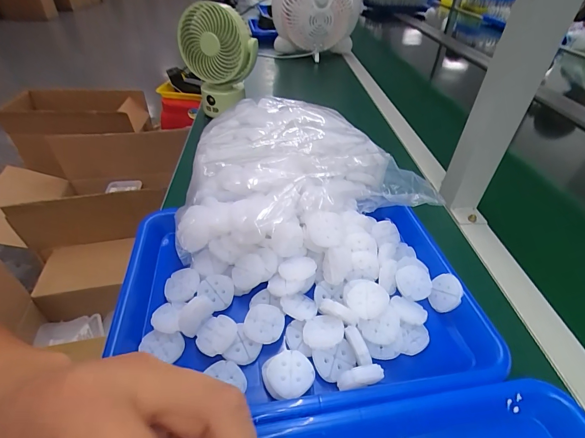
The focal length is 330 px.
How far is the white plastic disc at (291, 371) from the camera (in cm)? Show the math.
Opposite edges: (262, 374), (315, 374)
Physical size ≈ 4.3 cm
Size in the image = 315 - 262 = 53 px
Distance from the camera = focal length × physical size / size in the image = 330 × 4.3 / 53 = 26.8 cm
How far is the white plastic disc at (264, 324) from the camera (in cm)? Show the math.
Opposite edges: (243, 324), (285, 324)
Physical size ≈ 3.8 cm
Size in the image = 285 - 243 = 42 px
Distance from the camera = focal length × physical size / size in the image = 330 × 3.8 / 42 = 29.9 cm
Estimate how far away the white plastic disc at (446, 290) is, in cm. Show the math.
Opposite edges: (445, 273), (445, 313)
Physical size ≈ 4.0 cm
Size in the image = 313 - 273 = 40 px
Distance from the camera = focal length × physical size / size in the image = 330 × 4.0 / 40 = 33.0 cm
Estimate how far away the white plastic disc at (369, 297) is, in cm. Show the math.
Opposite edges: (343, 299), (389, 299)
Physical size ≈ 4.3 cm
Size in the image = 389 - 343 = 46 px
Distance from the camera = focal length × physical size / size in the image = 330 × 4.3 / 46 = 30.8 cm
